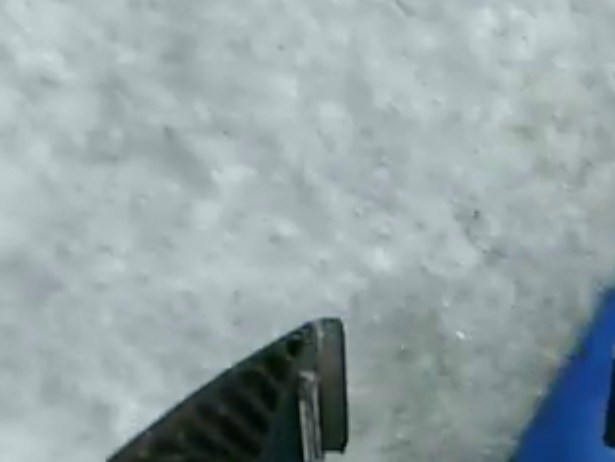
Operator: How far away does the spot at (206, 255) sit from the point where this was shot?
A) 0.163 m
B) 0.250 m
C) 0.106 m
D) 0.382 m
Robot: A
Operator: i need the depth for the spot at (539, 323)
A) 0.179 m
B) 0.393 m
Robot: A
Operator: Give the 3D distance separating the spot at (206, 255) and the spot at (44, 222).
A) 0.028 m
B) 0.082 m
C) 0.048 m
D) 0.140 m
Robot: A
